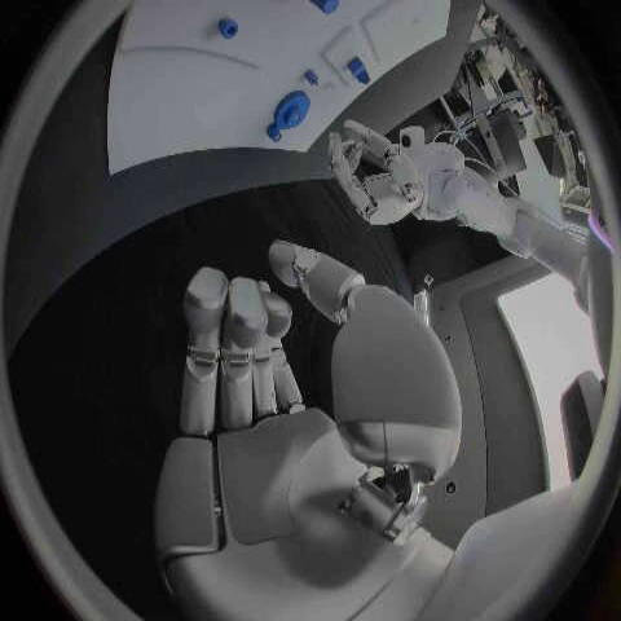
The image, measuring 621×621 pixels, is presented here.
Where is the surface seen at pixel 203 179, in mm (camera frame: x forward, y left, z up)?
(232, 175, 176)

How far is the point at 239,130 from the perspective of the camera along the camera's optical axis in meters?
0.189

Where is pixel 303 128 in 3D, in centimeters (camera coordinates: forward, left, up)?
(27.8, 0.8, 29.0)

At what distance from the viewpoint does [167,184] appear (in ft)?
0.584

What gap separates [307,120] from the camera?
259mm

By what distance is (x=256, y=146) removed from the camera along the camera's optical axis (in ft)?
0.812

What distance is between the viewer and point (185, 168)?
7.22 inches

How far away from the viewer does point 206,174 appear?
22.6 centimetres

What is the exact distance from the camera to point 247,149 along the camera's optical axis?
245mm

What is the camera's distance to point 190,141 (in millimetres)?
149

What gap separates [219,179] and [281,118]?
0.142 meters

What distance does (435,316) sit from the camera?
2418mm

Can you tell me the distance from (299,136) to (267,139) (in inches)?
3.53

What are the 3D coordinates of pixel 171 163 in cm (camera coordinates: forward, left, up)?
(15.6, 17.8, 15.3)
